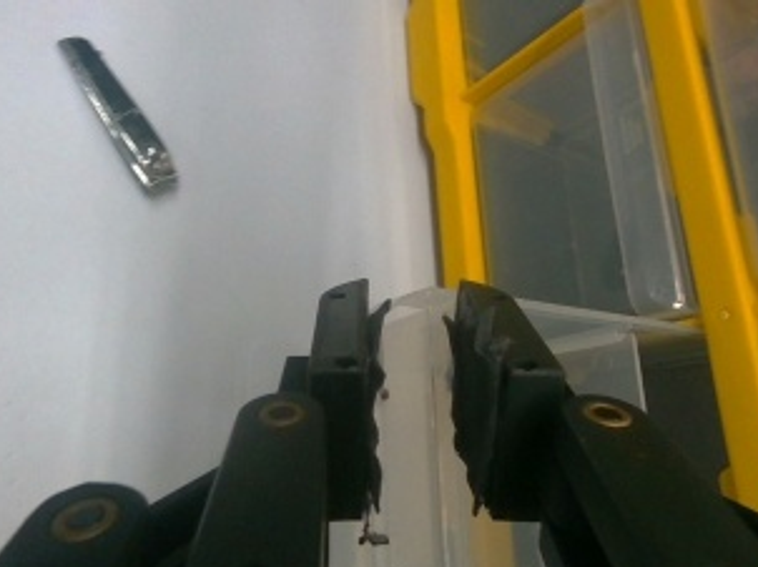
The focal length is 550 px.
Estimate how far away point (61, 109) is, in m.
0.172
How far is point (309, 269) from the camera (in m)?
0.211
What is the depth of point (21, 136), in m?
0.164
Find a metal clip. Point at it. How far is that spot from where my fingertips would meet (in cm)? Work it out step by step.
Where the fingertips would meet: at (401, 332), depth ≈ 11.2 cm
Metal clip: at (134, 139), depth ≈ 17.3 cm
Ahead = object depth - fingertip depth = 17.3 - 11.2 = 6.1 cm
Right of the fingertips ≈ -8.0 cm
Down from the fingertips ≈ -5.8 cm
Distance = √(ahead² + right² + down²) = √(6.1² + (-8.0)² + (-5.8)²) = 11.6 cm
